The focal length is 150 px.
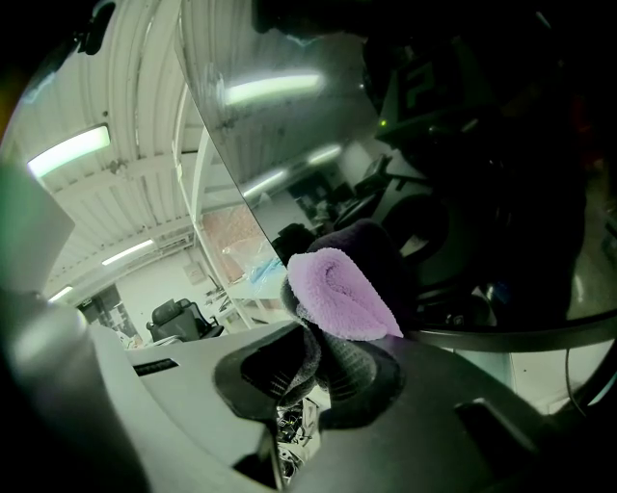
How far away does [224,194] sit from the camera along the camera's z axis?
0.63 meters

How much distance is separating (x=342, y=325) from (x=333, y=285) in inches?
0.97

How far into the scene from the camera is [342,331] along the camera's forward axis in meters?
0.08

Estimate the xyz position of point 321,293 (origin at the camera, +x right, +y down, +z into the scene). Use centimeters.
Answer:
(0.5, 2.8, 8.2)

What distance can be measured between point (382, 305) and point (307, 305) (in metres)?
0.05

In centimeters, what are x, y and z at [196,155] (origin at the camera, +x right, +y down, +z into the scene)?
(-74.9, -58.2, 69.7)

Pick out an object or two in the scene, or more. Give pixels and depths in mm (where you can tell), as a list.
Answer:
- glossy TV screen (405, 116)
- folded cloth (339, 298): 82 mm

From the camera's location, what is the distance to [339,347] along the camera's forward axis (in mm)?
79

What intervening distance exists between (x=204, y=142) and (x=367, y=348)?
0.51m

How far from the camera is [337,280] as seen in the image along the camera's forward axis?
8.7 centimetres

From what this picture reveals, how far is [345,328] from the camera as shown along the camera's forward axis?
7.6cm

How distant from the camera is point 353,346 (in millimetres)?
69

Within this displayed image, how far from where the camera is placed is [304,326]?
0.301 ft

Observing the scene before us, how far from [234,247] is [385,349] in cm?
37.9

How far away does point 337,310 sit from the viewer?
7.9 centimetres
